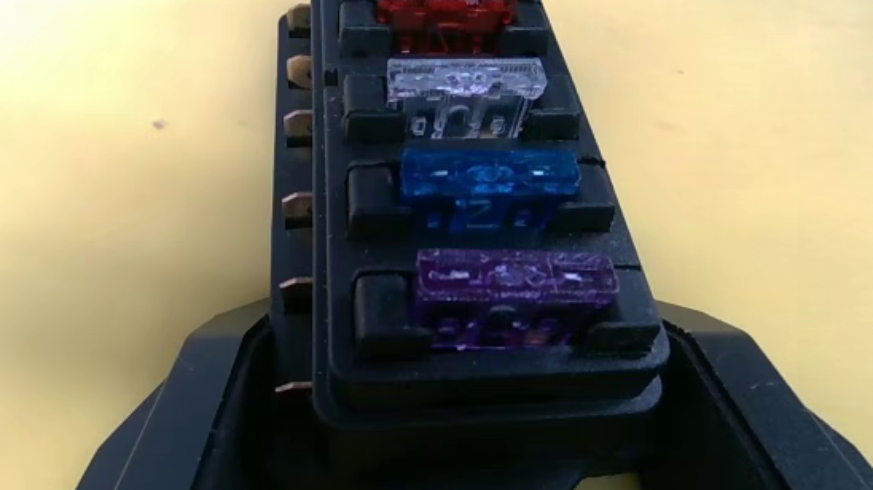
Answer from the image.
Input: Tell me the distance between the camera and the blue fuse seen at 473,190.
Output: The depth is 7.3 cm.
Input: length the blue fuse seen at 473,190 please
Output: It's about 2.2 cm long.
